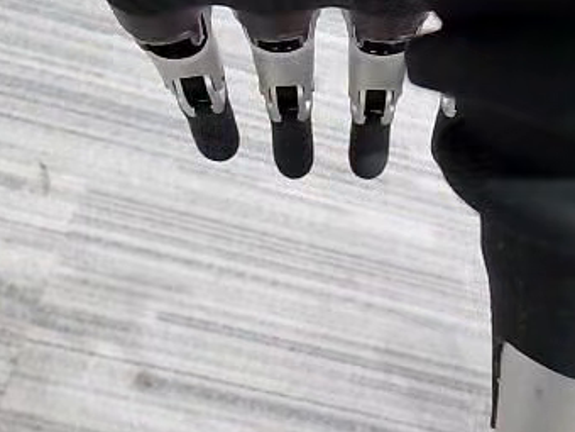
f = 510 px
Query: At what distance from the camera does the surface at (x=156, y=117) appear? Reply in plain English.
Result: The depth of the surface at (x=156, y=117) is 0.652 m.
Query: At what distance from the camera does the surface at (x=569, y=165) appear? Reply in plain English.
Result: The depth of the surface at (x=569, y=165) is 0.060 m.
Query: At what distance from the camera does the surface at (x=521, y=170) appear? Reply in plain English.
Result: The depth of the surface at (x=521, y=170) is 0.065 m.
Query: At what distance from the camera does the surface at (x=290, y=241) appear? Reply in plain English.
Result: The depth of the surface at (x=290, y=241) is 0.589 m.
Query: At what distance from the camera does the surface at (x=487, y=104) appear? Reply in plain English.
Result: The depth of the surface at (x=487, y=104) is 0.064 m.
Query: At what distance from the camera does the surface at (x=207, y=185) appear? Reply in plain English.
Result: The depth of the surface at (x=207, y=185) is 0.616 m.
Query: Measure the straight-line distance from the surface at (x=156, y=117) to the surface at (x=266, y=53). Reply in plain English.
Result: A string stretched from the surface at (x=156, y=117) to the surface at (x=266, y=53) would measure 0.518 m.
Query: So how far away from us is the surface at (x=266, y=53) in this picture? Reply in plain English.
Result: Relative to the camera, the surface at (x=266, y=53) sits at a depth of 0.159 m.
